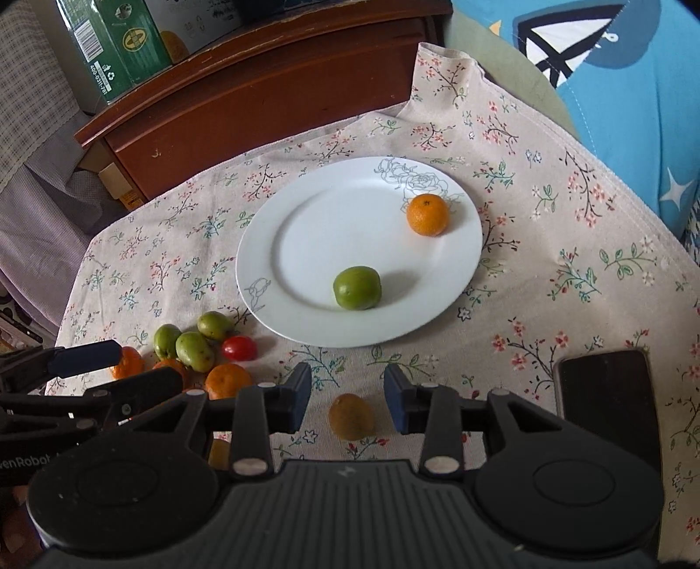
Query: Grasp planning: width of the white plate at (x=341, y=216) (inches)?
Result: My estimate is 8 in.
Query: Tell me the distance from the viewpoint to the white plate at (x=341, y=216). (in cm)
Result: The camera is 29 cm from the white plate at (x=341, y=216).
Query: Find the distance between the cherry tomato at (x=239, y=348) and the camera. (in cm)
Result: I'd say 22 cm.
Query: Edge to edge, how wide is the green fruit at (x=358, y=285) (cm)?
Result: Something like 3 cm.
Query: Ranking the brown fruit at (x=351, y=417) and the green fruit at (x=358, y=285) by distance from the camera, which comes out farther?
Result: The green fruit lies farther out.
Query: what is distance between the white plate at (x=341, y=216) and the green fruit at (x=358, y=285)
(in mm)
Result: 101 mm
